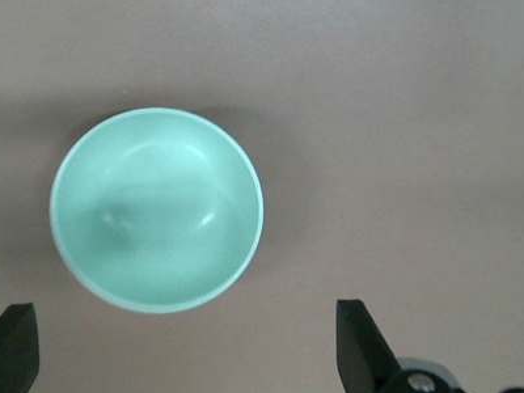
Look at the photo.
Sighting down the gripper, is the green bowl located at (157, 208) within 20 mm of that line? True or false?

False

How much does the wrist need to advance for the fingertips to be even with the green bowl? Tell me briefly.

Roughly 192 mm.

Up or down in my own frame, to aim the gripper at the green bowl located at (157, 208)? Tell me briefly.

It's down in the gripper's frame.

